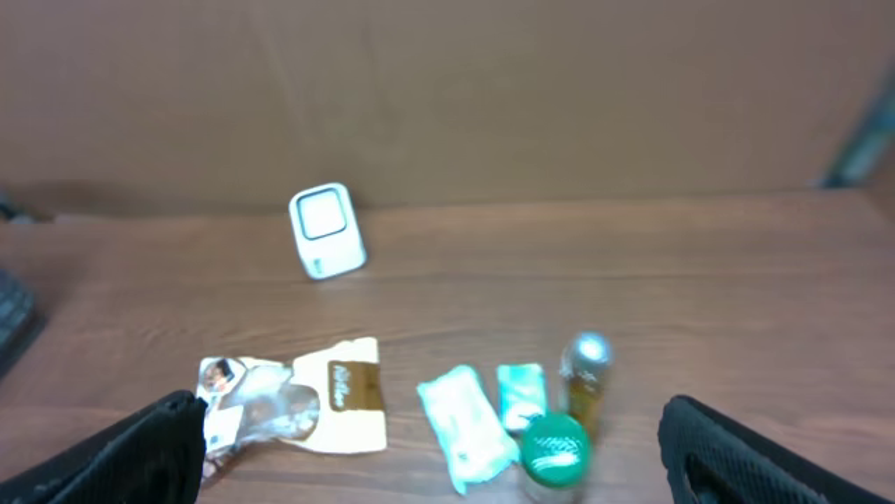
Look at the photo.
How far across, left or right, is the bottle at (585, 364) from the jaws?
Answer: The lateral offset of the bottle at (585, 364) from the gripper fingertips is 0.124 metres to the right.
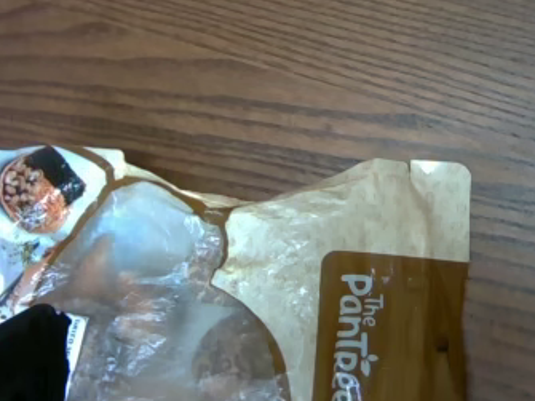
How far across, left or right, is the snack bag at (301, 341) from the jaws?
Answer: The lateral offset of the snack bag at (301, 341) from the gripper fingertips is 0.016 metres to the left.
